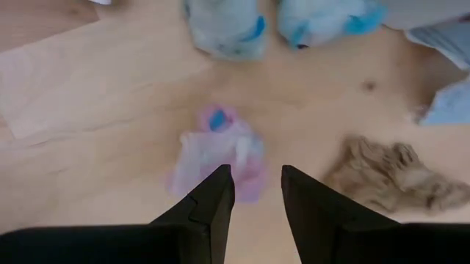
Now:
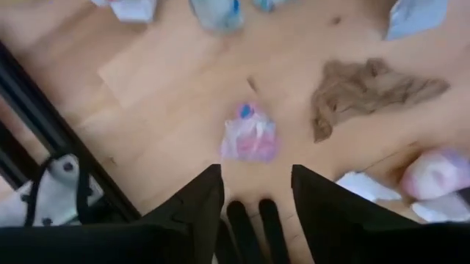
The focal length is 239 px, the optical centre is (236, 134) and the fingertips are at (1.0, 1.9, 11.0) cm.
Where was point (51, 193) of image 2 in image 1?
out of view
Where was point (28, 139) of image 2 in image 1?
out of view
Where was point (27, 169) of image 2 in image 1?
out of view
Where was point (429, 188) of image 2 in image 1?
out of view
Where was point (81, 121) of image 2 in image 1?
out of view
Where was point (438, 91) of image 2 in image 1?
[463, 199]
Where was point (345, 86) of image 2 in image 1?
[368, 173]
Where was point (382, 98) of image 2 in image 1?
[405, 197]
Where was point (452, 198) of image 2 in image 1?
out of view
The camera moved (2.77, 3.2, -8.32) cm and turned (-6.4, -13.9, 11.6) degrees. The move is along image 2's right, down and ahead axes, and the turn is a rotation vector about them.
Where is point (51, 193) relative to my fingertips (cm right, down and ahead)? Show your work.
In image 1: out of view, so can't triangulate
Estimated depth ~ 23.2 cm
Right of the camera ~ -18.2 cm
Down from the camera ~ 5.9 cm
From the fingertips = (right, down, depth) - fingertips = (-18.2, 5.9, 23.2) - (1.0, 1.9, 11.0) = (-19.2, 4.0, 12.2) cm
Between the fingers? no
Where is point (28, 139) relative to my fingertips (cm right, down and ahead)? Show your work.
In image 1: out of view, so can't triangulate
Estimated depth ~ 24.3 cm
Right of the camera ~ -21.5 cm
Down from the camera ~ 0.5 cm
From the fingertips = (right, down, depth) - fingertips = (-21.5, 0.5, 24.3) - (1.0, 1.9, 11.0) = (-22.5, -1.4, 13.3) cm
Between the fingers? no
